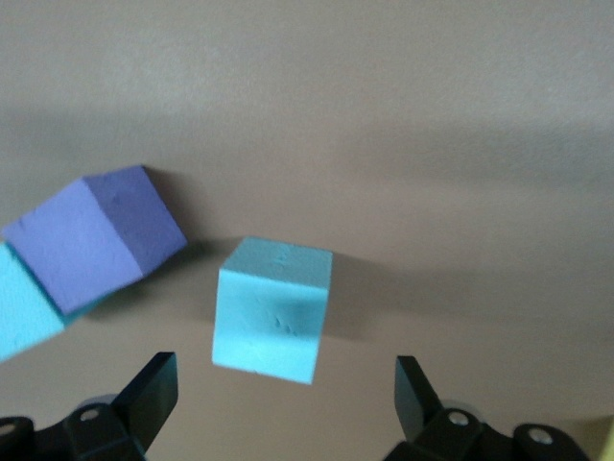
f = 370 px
### Which word wrongly describes where the cyan block at (273,309) is relative to the purple block at (97,235), left or right?
left

### If you slide a card upward over the picture from the bottom, which of the purple block at (97,235) or the cyan block at (273,309) disappears sooner?
the cyan block

### Turn this picture through a full turn: is the purple block at (97,235) then on the left or right of it?
left

